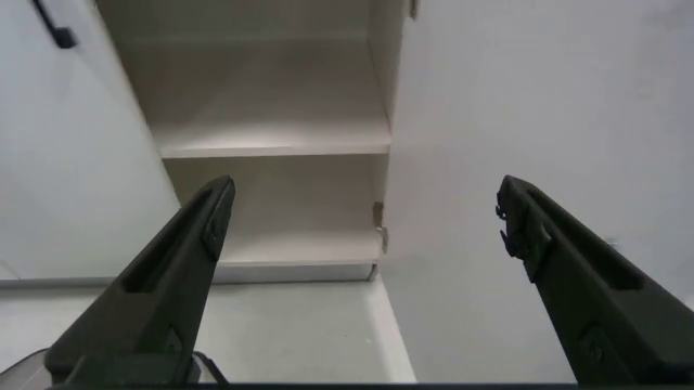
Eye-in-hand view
Tell me how far it is between point (178, 154) and point (450, 22). (Unit: millimetres)
428
Report the depth value at point (463, 33). (Unit: millimetres)
296
Estimate the distance from the camera to point (167, 124). (Unit: millimetres)
592
Taking 1400mm as the threshold, is point (412, 361) beyond it from the camera? Return a boolean.
false
Give the depth of point (450, 22) relative to the camera. (Unit: millimetres)
316
distance from point (61, 300) to point (191, 107)? (Unit: millimetres)
577
Estimate how far from the lens point (61, 300) is. (Unit: millimetres)
811
